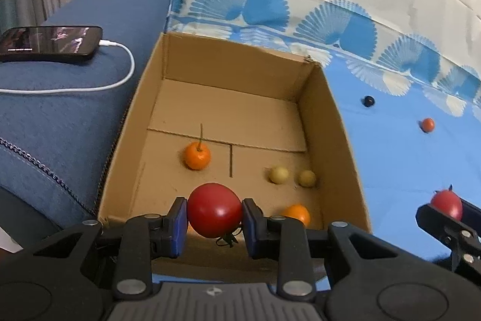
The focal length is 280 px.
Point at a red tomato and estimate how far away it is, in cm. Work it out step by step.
Location: (214, 210)
Edge pixels: (213, 182), (216, 238)
Size in the image = sqrt((216 - 213)^2 + (238 - 182)^2) = 56 px
Actual size ≈ 2.9 cm
Distance = focal length * actual size / size in the image = 280 * 2.9 / 56 = 14.5 cm
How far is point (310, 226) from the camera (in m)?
0.37
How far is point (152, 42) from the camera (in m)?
0.50
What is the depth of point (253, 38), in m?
0.74
